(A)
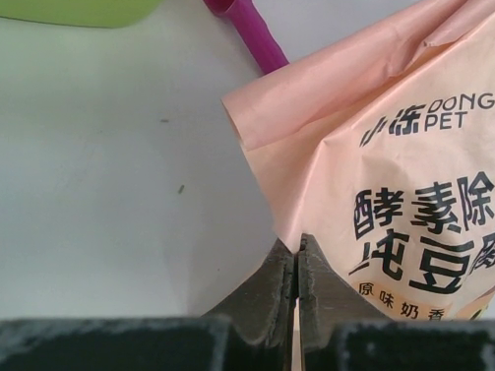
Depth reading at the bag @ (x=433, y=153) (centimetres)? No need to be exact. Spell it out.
sixteen centimetres

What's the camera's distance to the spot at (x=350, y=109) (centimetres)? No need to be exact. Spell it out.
fourteen centimetres

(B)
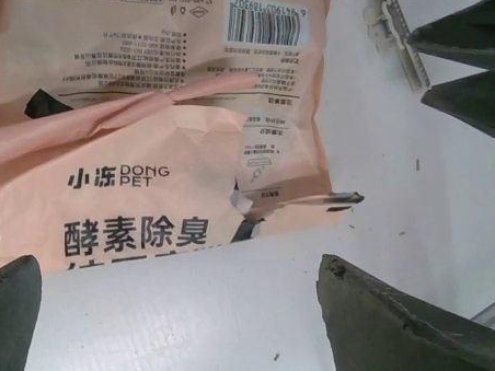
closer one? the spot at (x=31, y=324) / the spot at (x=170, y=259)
the spot at (x=31, y=324)

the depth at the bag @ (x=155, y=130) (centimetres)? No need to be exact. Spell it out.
thirty centimetres

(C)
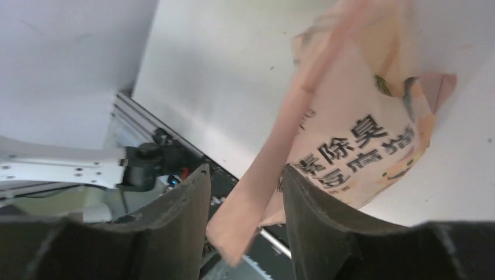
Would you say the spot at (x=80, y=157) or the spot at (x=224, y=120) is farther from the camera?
the spot at (x=224, y=120)

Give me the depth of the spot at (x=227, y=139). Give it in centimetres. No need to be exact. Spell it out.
fifty-two centimetres

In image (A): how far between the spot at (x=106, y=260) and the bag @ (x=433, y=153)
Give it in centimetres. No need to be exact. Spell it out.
twenty-two centimetres

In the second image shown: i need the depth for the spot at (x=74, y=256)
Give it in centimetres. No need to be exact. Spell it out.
twenty-eight centimetres

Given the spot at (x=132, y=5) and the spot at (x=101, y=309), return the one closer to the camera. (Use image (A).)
the spot at (x=101, y=309)

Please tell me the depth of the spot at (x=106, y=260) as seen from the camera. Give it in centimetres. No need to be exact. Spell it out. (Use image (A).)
twenty-nine centimetres

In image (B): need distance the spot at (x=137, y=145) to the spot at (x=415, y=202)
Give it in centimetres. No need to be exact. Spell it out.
thirty-one centimetres

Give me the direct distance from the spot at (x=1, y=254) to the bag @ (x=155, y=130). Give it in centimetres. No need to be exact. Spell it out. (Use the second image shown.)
twelve centimetres

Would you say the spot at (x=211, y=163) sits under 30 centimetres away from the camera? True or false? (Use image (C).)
false

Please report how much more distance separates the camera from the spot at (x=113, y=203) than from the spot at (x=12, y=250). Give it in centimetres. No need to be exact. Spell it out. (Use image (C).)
seventy-two centimetres

